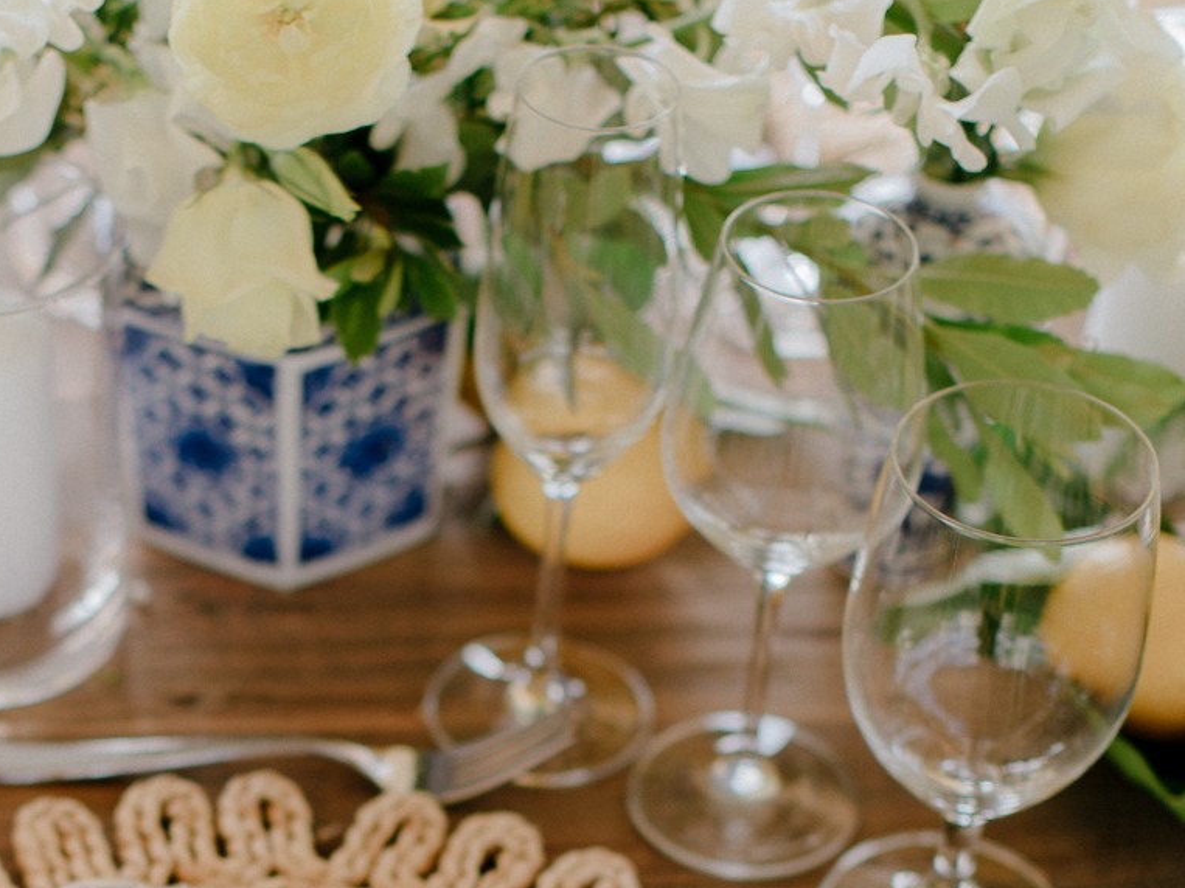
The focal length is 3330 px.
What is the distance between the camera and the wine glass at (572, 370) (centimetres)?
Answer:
Roughly 102.8 centimetres from the viewpoint.
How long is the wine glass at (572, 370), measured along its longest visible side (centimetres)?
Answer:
22.5 centimetres end to end.
